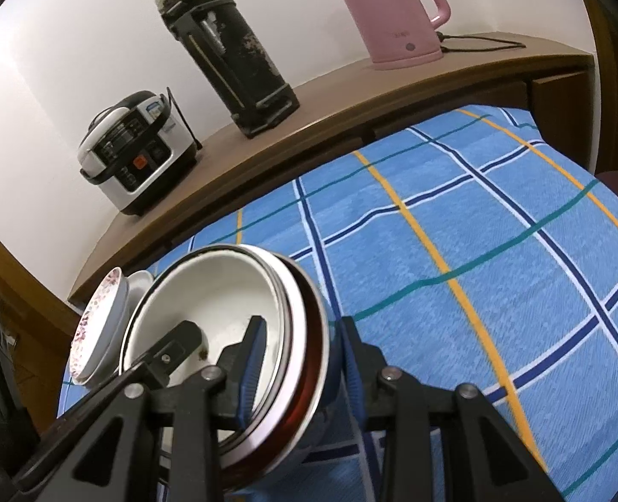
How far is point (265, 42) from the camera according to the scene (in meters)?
0.502

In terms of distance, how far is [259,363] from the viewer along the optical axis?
9.3cm

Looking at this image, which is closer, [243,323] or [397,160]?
[243,323]

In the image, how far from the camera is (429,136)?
25.6 centimetres

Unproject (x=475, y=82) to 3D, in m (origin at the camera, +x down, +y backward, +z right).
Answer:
(-0.249, -0.266, 0.247)

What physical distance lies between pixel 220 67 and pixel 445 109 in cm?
32.3

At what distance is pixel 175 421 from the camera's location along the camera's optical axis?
51 mm

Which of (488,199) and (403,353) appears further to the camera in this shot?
(488,199)

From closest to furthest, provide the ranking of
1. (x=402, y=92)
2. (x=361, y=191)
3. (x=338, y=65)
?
(x=361, y=191) < (x=402, y=92) < (x=338, y=65)

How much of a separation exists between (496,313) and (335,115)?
28.1 centimetres

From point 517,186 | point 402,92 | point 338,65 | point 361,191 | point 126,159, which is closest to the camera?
point 517,186

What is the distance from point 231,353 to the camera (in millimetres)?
89

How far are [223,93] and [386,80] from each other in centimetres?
24.5

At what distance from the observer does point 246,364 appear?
8.1cm

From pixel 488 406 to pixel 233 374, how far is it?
8.3 cm

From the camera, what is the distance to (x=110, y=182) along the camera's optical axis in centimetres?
35.5

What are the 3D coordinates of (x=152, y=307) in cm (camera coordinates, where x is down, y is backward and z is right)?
(3.4, -13.5, -9.4)

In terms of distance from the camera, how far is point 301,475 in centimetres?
10.4

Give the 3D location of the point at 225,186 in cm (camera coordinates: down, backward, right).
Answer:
(-8.9, -33.7, -11.3)

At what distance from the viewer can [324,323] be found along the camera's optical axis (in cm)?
9.1

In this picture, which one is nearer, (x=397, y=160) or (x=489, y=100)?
(x=397, y=160)

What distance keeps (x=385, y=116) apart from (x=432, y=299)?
26.6 centimetres

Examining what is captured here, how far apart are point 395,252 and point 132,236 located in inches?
16.13
